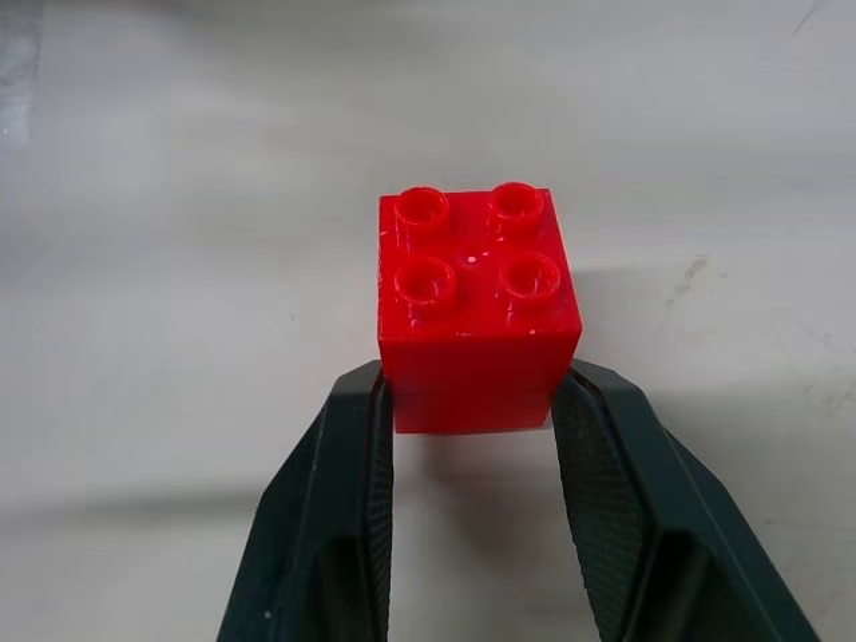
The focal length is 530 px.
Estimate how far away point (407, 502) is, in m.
0.10
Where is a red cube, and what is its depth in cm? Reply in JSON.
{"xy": [479, 327], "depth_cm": 7.7}
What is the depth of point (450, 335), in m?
0.08
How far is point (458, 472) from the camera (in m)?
0.10
